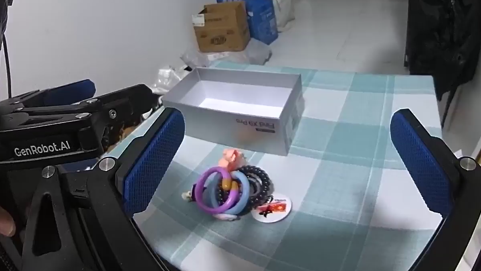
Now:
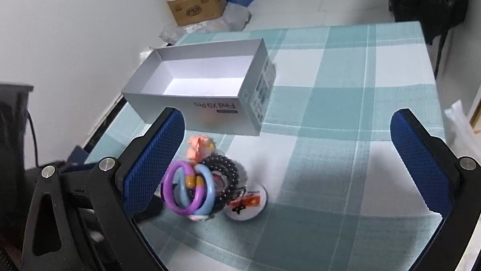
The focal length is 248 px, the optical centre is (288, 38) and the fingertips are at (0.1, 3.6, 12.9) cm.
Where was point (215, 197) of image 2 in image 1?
[248, 200]
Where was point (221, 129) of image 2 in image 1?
[253, 146]
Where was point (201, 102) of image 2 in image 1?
[243, 120]
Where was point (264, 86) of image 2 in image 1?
[296, 115]
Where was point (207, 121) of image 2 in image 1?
[242, 138]
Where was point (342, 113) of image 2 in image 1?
[361, 145]
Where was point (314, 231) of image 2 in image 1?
[330, 236]
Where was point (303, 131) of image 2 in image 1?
[326, 156]
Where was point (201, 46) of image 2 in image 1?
[239, 73]
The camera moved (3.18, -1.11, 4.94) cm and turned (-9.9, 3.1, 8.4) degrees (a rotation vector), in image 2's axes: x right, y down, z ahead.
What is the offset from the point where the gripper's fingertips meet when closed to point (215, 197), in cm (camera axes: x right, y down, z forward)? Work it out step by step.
Same point in image 1: (248, 200)
Lens distortion: significant, but it mostly cancels in the depth
Without the rotation = (248, 200) rotated by (9.9, -3.1, -8.4) degrees = (258, 150)
Shift in y = 150 - 197 = -47 px
Pixels from centre = 150 - 38 = 112 px
Depth = (focal length * move down - pixels from centre * move ahead) / shift = (248 * (-1.11) - 112 * 4.94) / (-47) = (-275.28 - 553.28) / (-47) = -828.56 / (-47) = 17.6 cm
Right of the camera: about -6.3 cm
Down from the camera: about 13.8 cm
Offset = (right, down, depth) - fingertips = (-6.3, 13.8, 17.6) - (0.1, 3.6, 12.9) = (-6.4, 10.2, 4.7) cm
Between the fingers? no
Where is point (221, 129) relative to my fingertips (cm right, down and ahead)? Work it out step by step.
Same point in image 1: (253, 146)
Lens distortion: too large to triangulate
Estimated depth: about 25.5 cm
Right of the camera: about -7.4 cm
Down from the camera: about 10.2 cm
Offset = (right, down, depth) - fingertips = (-7.4, 10.2, 25.5) - (0.1, 3.6, 12.9) = (-7.5, 6.6, 12.6) cm
Between the fingers? no
